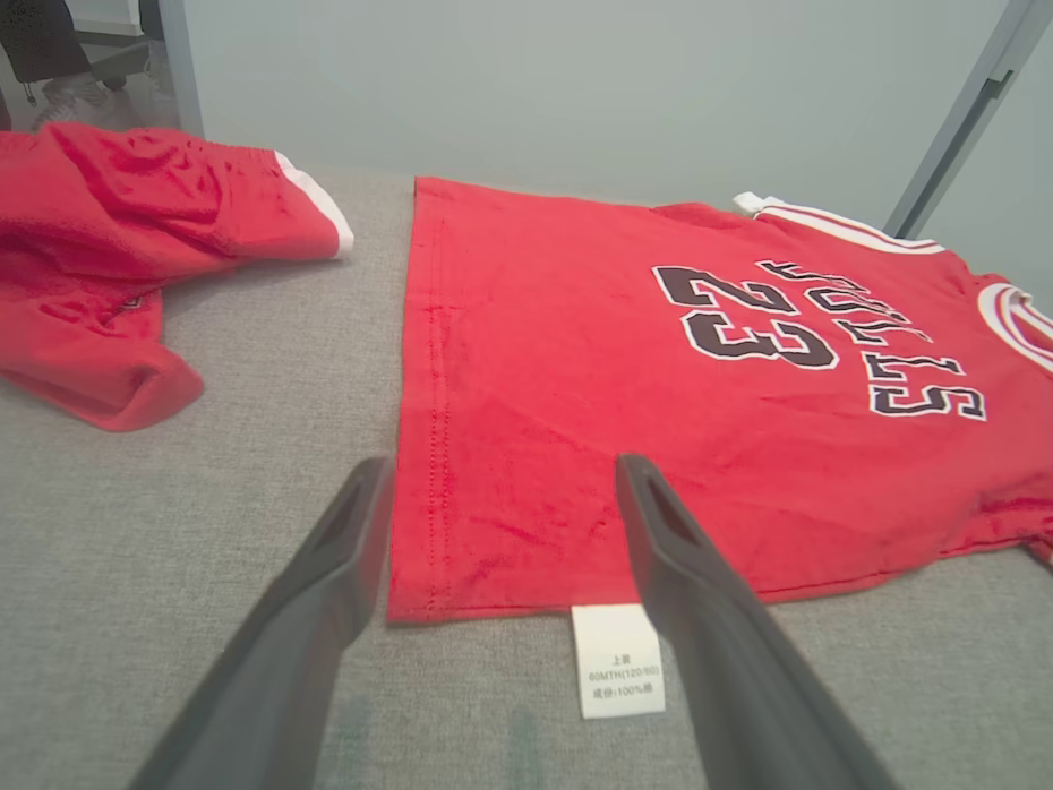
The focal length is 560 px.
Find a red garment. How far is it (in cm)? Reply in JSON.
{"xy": [48, 230], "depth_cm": 19.0}
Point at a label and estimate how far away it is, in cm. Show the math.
Position in the image: (617, 643)
Edge pixels: (614, 606), (624, 715)
Apparent size = √((624 - 614)² + (715 - 606)²) = 109 px
Physical size ≈ 3.0 cm
Distance from the camera = focal length · physical size / apparent size = 560 · 3.0 / 109 = 15.4 cm
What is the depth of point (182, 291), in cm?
24.9
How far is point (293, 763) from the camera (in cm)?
6.4
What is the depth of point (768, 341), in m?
0.280
